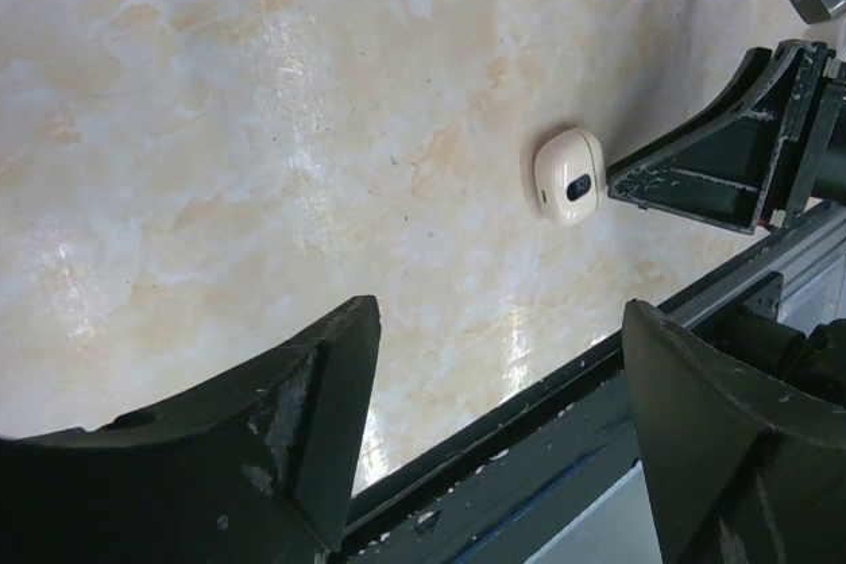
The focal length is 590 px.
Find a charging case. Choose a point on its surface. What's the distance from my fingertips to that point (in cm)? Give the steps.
Where the fingertips would meet: pixel (496, 316), depth ≈ 14.9 cm
Charging case: pixel (568, 158), depth ≈ 32.7 cm
Forward = object depth - fingertip depth = 32.7 - 14.9 = 17.8 cm
Right of the fingertips ≈ 4.0 cm
Down from the fingertips ≈ -6.5 cm
Total distance = √(forward² + right² + down²) = √(17.8² + 4.0² + (-6.5)²) = 19.4 cm
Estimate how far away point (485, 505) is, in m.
0.40
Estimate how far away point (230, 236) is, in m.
0.23
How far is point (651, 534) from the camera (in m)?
0.59
